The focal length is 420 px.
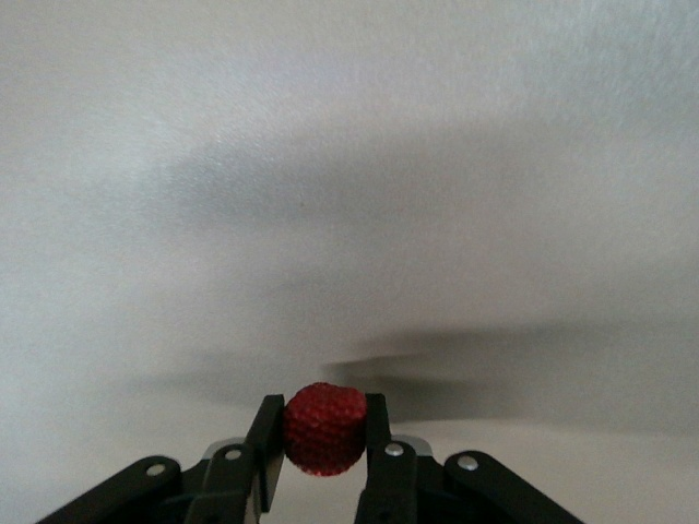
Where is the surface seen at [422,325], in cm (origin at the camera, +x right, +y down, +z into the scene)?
(2.5, 2.2, 15.2)

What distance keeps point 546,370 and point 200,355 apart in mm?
141

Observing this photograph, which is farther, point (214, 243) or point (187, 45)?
point (214, 243)

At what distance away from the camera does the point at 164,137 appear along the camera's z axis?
0.508ft

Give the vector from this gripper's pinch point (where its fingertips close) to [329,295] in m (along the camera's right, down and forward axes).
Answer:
(0.002, -0.048, -0.005)

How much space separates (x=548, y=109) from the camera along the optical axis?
0.390ft

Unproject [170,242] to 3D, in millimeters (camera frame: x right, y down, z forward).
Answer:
(-73, -8, 170)

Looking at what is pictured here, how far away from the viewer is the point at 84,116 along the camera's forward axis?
0.161 metres

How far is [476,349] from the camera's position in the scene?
14.9 centimetres

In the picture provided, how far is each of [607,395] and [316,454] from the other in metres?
0.100

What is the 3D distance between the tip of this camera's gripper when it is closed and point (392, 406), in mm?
27

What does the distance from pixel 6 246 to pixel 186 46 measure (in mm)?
137

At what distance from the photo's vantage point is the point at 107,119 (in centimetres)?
15.9

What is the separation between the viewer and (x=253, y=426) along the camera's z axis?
13.6 centimetres

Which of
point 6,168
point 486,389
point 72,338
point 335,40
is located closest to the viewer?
point 335,40

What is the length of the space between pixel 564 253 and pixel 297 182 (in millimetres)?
90

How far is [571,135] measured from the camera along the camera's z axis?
12.0 centimetres

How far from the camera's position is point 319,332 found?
0.542ft

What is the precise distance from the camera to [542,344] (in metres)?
0.142

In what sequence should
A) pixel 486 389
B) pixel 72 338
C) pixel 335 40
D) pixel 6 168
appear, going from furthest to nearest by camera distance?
pixel 72 338 → pixel 6 168 → pixel 486 389 → pixel 335 40

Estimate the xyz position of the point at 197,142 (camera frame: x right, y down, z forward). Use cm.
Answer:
(-5.6, -4.4, 15.2)

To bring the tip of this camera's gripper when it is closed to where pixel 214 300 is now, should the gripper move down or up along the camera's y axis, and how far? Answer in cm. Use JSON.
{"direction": "up", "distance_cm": 4.4}

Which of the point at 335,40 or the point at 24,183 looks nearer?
the point at 335,40

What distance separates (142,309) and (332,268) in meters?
0.094

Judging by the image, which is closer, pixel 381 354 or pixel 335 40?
pixel 335 40

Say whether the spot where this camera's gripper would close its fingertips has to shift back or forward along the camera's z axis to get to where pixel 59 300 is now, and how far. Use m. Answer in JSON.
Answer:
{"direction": "forward", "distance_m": 0.036}

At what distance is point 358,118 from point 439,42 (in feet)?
0.105
